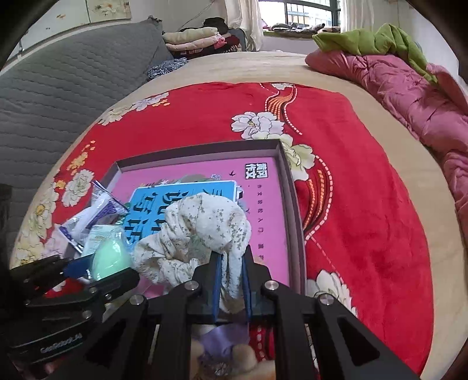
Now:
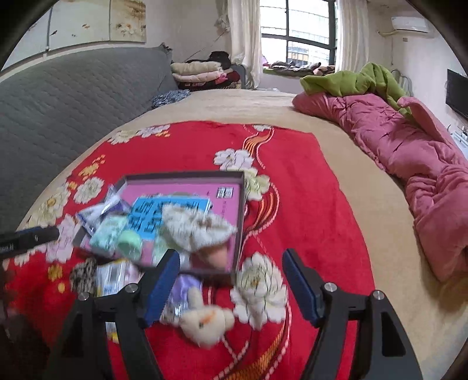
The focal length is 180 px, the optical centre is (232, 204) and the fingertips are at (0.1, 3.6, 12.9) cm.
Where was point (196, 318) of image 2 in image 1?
out of view
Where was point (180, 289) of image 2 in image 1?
[221, 349]
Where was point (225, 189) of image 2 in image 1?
[256, 165]
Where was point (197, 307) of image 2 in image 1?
[248, 368]
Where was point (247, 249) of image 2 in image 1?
[309, 264]
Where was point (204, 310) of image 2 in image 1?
[255, 372]
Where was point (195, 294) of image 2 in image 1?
[244, 351]
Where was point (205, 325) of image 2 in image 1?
out of view
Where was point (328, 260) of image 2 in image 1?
[397, 262]
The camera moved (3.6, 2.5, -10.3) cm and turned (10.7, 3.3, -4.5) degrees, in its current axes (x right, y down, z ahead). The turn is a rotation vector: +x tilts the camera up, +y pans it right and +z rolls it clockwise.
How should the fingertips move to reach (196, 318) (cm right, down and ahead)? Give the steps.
Same point in image 1: out of view, so can't triangulate
Depth by eye ≈ 15.6 cm
Right of the camera ≈ -3.7 cm
Down from the camera ≈ 11.8 cm
Offset = (right, down, depth) - fingertips = (-3.7, 11.8, 15.6) - (0.1, 3.6, 12.9) = (-3.8, 8.2, 2.7) cm
If I closed now, would that point be between the fingertips? no
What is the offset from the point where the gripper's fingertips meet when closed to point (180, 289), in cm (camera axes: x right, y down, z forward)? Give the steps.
Same point in image 1: (221, 349)
Lens distortion: too large to triangulate
Depth by eye ≈ 18.5 cm
Right of the camera ≈ -5.9 cm
Down from the camera ≈ 9.8 cm
Offset = (right, down, depth) - fingertips = (-5.9, 9.8, 18.5) - (0.1, 3.6, 12.9) = (-6.0, 6.2, 5.6) cm
If I closed now, would that point be between the fingertips? no
